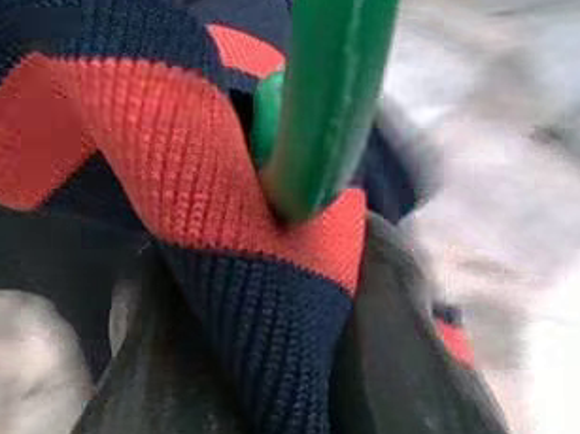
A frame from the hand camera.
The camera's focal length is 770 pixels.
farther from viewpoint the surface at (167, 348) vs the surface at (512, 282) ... The surface at (512, 282).
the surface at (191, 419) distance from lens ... 5.6 centimeters.
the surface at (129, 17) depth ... 6.1 centimeters.
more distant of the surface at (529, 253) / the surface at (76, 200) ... The surface at (529, 253).
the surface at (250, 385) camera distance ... 5.9 centimeters.
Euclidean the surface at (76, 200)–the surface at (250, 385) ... 2.9 centimeters.
